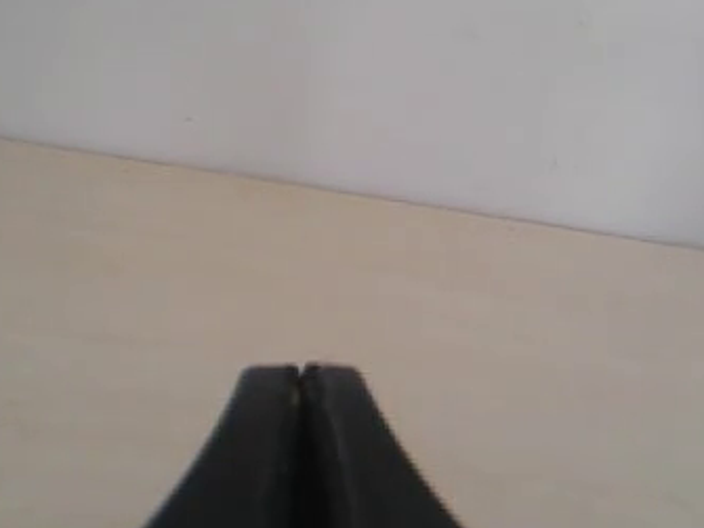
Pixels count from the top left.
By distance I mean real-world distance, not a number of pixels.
how far between pixel (370,169) and pixel (545,409)
Answer: 0.235 m
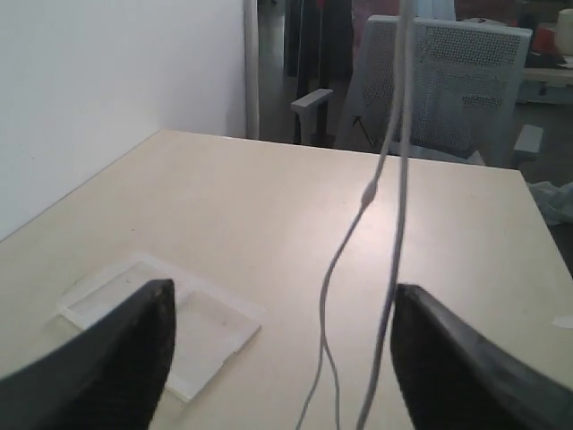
how far between pixel (54,391) and pixel (242,75)
Answer: 1.250 m
